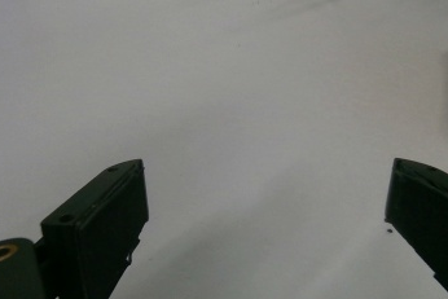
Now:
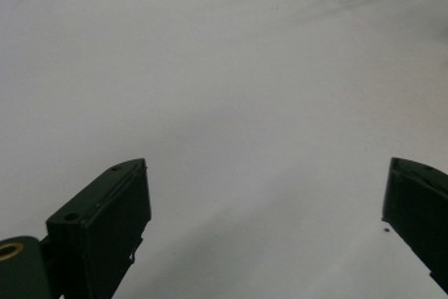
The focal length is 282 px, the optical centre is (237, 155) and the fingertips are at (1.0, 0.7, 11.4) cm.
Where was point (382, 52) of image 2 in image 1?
[365, 45]
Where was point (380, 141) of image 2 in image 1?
[364, 137]
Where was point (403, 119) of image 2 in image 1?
[386, 113]
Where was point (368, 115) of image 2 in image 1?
[352, 110]
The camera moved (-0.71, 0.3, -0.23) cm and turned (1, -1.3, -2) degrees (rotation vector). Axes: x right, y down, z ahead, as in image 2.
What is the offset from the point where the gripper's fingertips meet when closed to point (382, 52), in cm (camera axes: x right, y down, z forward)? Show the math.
Match in image 1: (365, 45)
Lens distortion: small
Without the rotation = (365, 45) rotated by (-1, 1.3, 2) degrees = (376, 54)
Shift in x = 376 - 382 = -6 px, too small to triangulate
Depth ≈ 25.5 cm
Right of the camera ≈ 13.3 cm
Down from the camera ≈ -9.5 cm
Offset = (right, down, depth) - fingertips = (13.3, -9.5, 25.5) - (1.0, 0.7, 11.4) = (12.3, -10.2, 14.1) cm
Between the fingers? no
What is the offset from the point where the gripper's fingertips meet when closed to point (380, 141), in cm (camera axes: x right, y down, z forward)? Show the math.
Match in image 1: (364, 137)
Lens distortion: small, but there's too little parallax to triangulate reliably
Depth ≈ 18.7 cm
Right of the camera = (x - centre x) × depth / focal length = (380 - 237) × 18.7 / 282 = 9.5 cm
Down from the camera = (y - centre y) × depth / focal length = (141 - 155) × 18.7 / 282 = -0.9 cm
Offset = (right, down, depth) - fingertips = (9.5, -0.9, 18.7) - (1.0, 0.7, 11.4) = (8.5, -1.6, 7.3) cm
Between the fingers? no
